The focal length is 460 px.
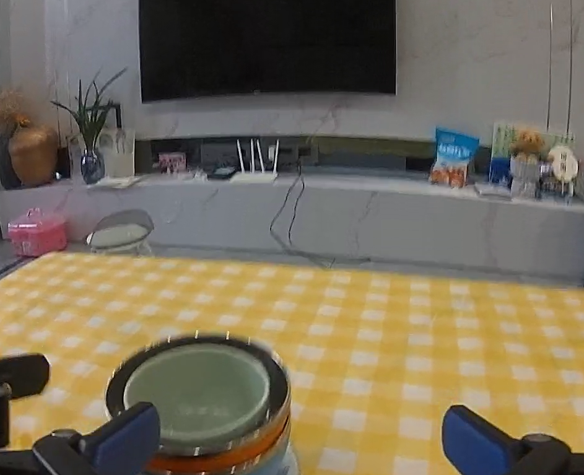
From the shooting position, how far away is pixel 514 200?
1694 millimetres

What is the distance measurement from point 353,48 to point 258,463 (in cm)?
181.7

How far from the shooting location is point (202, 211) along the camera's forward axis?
201.1 cm

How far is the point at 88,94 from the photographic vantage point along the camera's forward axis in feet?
7.42

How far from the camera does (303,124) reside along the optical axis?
2.04 metres

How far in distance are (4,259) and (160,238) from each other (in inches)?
35.40

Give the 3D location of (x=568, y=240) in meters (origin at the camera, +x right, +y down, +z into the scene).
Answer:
(1.102, -0.018, 1.625)

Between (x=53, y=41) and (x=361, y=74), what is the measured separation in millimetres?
1724

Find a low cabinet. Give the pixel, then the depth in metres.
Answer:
(371, 222), 1.839 metres

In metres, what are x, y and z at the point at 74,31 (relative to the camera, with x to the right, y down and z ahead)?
(-1.175, -1.155, 2.161)

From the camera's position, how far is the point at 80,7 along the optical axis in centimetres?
210.9

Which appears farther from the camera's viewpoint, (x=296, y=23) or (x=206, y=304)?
(x=296, y=23)

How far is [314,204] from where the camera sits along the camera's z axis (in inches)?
73.90

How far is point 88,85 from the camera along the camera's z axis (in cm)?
224.1

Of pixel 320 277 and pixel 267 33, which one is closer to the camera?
pixel 320 277

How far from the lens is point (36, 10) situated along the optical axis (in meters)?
2.19

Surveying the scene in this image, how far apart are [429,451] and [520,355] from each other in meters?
0.20

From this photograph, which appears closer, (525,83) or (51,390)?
(51,390)
